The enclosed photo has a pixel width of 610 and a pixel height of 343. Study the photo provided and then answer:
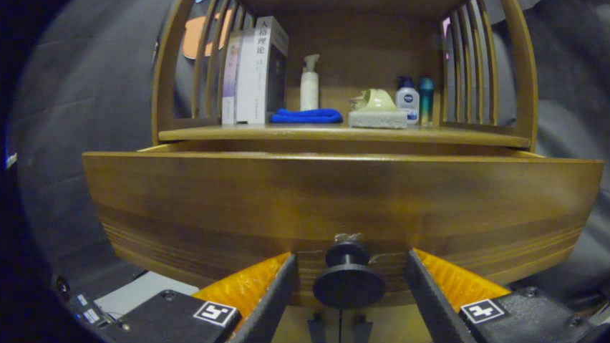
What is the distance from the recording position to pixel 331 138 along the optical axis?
0.826 feet

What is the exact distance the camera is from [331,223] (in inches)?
5.51

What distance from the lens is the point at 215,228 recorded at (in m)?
0.156

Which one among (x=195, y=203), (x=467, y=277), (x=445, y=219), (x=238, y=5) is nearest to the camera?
(x=467, y=277)

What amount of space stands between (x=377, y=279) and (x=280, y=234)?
0.070m

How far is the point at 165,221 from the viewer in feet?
0.549

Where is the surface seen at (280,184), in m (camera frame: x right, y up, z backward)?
(-0.015, -0.009, -0.138)

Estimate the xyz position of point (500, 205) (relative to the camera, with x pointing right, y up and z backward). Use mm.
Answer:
(137, -31, -119)

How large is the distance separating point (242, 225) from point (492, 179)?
0.569 ft

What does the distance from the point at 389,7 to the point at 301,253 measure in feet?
2.149

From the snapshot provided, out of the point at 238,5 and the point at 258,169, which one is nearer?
the point at 258,169

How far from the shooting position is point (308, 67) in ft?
1.760

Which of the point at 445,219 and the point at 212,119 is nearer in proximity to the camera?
the point at 445,219

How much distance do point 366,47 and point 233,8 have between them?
0.376 m

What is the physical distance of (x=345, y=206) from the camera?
0.445 ft

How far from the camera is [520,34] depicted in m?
0.157

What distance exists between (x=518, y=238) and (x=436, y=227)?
9.3 centimetres

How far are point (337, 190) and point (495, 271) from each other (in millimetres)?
173

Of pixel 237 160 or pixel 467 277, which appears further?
pixel 237 160

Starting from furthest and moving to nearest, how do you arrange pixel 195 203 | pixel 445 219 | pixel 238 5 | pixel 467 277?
pixel 238 5, pixel 195 203, pixel 445 219, pixel 467 277

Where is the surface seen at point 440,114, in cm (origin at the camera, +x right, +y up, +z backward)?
(35.8, 17.6, -52.5)

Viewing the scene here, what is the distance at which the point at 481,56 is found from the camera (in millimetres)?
292

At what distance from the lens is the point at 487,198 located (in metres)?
0.119
